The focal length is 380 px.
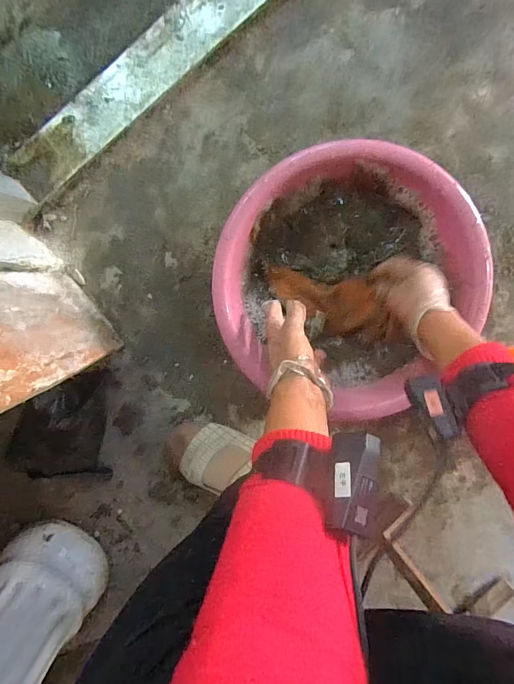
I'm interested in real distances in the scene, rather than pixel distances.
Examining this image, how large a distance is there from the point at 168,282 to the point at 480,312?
43.1 cm

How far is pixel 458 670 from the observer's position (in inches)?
13.05

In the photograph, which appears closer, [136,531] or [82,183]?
[82,183]

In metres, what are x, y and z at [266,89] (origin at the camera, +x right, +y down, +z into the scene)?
(0.014, -0.358, 0.522)

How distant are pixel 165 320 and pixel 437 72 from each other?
0.526 metres

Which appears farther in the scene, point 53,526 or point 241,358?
point 53,526

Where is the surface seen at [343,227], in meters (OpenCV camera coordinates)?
(0.124, -0.165, 0.530)

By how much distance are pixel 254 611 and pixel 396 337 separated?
40.0cm

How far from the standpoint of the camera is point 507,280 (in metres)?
0.555

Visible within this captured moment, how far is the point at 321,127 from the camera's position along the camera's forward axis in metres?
0.529

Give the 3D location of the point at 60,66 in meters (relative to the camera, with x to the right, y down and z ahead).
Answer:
(-0.275, -0.387, 0.519)

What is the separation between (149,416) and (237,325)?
0.774 feet

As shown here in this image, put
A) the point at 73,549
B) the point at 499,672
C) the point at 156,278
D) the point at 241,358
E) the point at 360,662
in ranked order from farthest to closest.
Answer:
the point at 73,549
the point at 156,278
the point at 241,358
the point at 499,672
the point at 360,662

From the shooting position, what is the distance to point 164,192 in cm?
54.7

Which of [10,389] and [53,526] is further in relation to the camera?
[53,526]

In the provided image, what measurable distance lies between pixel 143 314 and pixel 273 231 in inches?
9.22

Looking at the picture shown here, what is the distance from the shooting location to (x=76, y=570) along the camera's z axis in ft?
2.018

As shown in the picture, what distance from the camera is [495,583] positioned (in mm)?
621

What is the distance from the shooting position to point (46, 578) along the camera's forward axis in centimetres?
58.0

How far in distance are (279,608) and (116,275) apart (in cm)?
48.5

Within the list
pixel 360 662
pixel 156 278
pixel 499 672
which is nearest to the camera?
pixel 360 662

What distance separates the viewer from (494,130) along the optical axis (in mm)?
521

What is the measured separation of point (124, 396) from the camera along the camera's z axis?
1.993 ft
